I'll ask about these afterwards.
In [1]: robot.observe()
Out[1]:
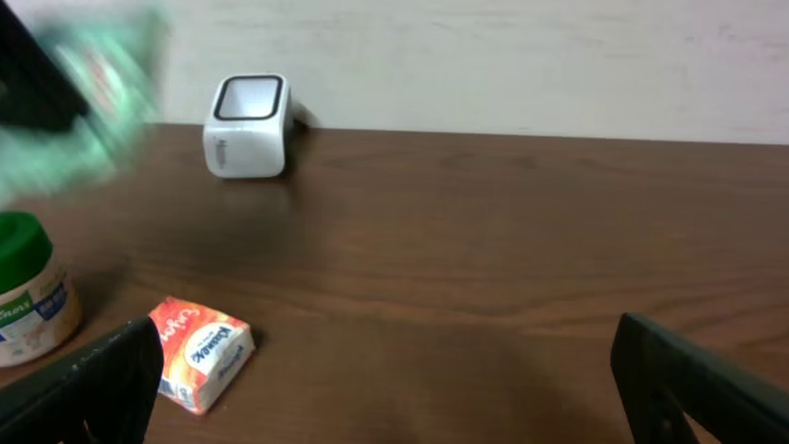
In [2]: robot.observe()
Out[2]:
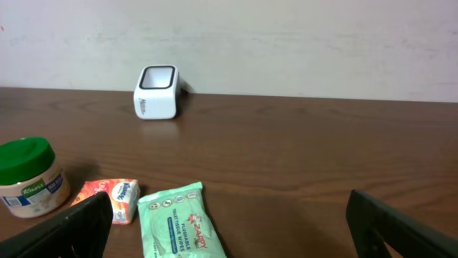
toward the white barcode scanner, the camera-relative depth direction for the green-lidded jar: farther
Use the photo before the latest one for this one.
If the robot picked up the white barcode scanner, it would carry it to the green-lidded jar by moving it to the left in the frame.
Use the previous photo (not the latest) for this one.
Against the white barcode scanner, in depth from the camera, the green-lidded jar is closer.
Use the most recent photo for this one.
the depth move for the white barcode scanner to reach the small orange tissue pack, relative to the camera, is closer
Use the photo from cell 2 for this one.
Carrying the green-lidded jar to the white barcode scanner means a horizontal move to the right in the frame.
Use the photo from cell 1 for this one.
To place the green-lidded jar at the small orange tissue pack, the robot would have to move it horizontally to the right in the image.
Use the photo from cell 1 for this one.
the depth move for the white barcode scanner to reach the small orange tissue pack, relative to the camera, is closer
